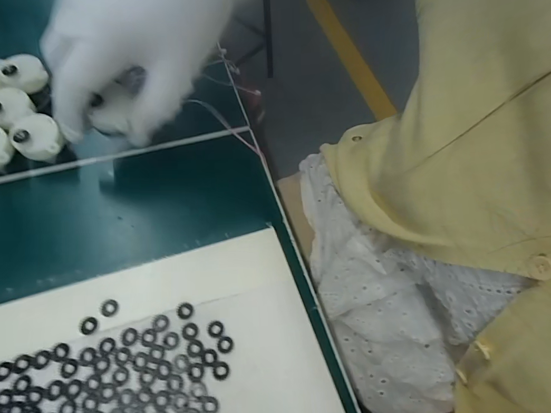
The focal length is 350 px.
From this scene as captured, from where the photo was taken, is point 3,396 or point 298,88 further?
point 298,88

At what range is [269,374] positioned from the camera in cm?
21.0

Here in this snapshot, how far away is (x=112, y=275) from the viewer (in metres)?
0.23

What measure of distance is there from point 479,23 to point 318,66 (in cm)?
124.7

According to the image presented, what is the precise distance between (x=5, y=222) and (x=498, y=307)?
13.14 inches

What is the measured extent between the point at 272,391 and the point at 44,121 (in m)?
0.24

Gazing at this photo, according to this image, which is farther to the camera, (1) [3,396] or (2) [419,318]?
(2) [419,318]

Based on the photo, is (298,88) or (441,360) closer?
(441,360)

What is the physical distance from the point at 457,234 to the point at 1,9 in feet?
1.53

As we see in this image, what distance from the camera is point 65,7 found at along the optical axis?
197 millimetres

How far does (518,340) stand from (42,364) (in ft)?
0.93

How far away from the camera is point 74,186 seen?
0.847 feet

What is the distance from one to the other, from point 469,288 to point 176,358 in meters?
0.19

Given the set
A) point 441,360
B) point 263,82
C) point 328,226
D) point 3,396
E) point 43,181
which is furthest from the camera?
point 263,82

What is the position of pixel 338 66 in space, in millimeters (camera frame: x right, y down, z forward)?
(242, -546, 1374)

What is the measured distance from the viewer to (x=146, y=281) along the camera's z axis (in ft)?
0.75

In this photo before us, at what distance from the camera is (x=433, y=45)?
0.23 meters

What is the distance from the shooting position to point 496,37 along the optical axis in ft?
0.61

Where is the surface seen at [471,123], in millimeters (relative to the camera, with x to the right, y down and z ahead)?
(111, -47, 204)

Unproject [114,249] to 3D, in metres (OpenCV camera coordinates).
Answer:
(-0.112, 0.030, 0.237)

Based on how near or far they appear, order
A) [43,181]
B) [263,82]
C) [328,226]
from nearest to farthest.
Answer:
[43,181], [328,226], [263,82]

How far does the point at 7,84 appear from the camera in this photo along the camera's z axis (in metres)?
0.26

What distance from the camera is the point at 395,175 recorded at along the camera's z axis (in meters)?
0.27
